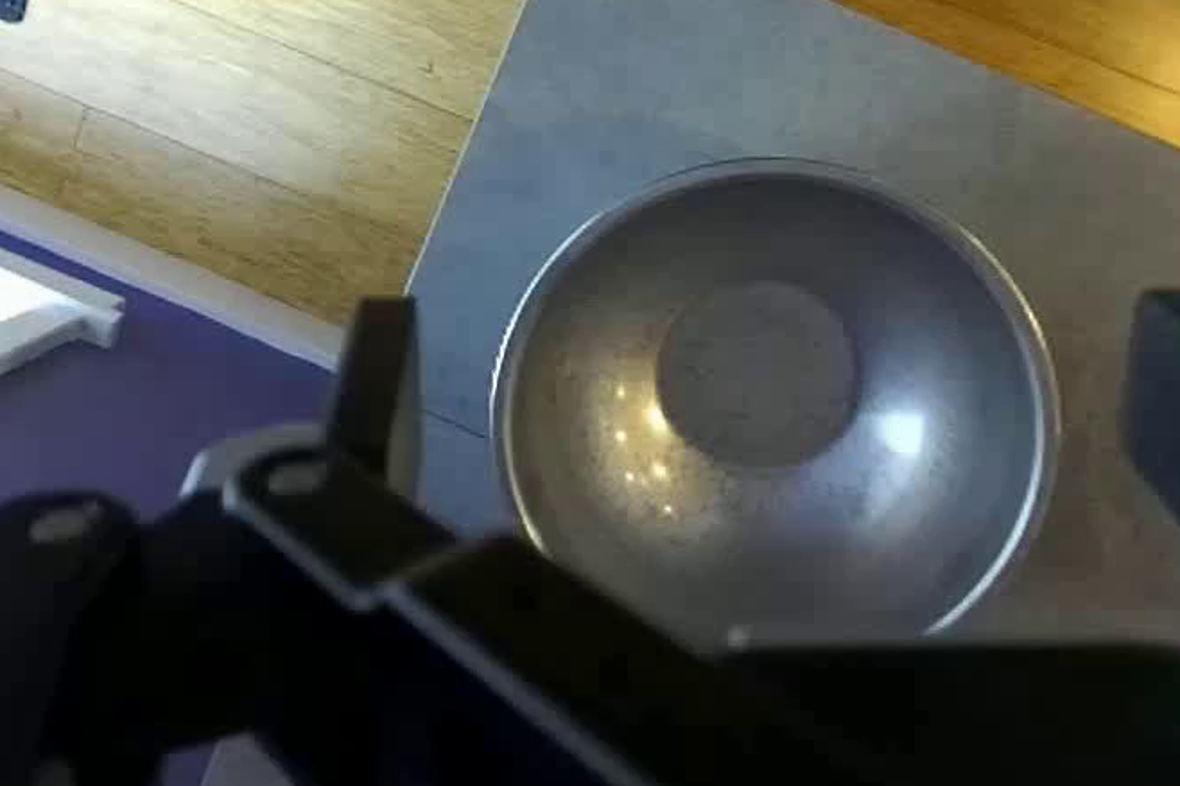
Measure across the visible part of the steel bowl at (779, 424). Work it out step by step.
True size ~ 19.7 cm
Opposite edges: (492, 407), (1056, 396)
Size in pixels = sqrt((1056 - 492)**2 + (407 - 396)**2) = 564 px
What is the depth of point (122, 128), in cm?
143.4
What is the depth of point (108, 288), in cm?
132.4
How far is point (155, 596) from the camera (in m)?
0.11
